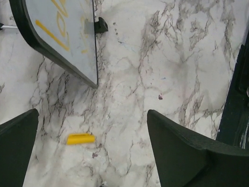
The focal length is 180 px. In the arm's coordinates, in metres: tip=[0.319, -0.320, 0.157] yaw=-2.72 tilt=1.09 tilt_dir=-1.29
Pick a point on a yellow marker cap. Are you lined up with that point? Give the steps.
Yellow marker cap: at (81, 138)
Where the gripper would land if it went straight down: (72, 121)
Offset right in the picture ≈ 0.012 m
Offset up in the picture ≈ -0.027 m
Picture right, in the arm's axes = (cos(yaw), sin(yaw)) = (cos(-2.72), sin(-2.72)) = (-0.912, -0.409)
Picture up, in the arm's axes = (-sin(yaw), cos(yaw)) = (0.409, -0.912)
Move = offset right * picture right + offset up * picture up = 0.012 * (-0.912, -0.409) + (-0.027) * (0.409, -0.912) = (-0.022, 0.020) m
New position = tip + move = (0.319, -0.320) + (-0.022, 0.020) = (0.297, -0.300) m
Length of the move = sqrt((-0.022)^2 + 0.020^2) = 0.030 m
Lined up (within 0.02 m)? 0.030 >= 0.02, so no
